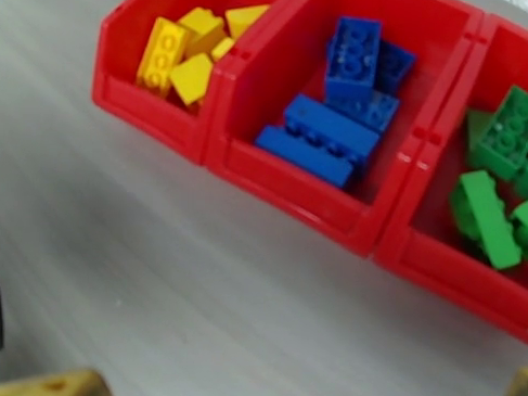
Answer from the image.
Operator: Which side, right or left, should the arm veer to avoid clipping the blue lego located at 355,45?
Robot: Left.
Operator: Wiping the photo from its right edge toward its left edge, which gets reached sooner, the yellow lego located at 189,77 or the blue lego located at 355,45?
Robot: The blue lego.
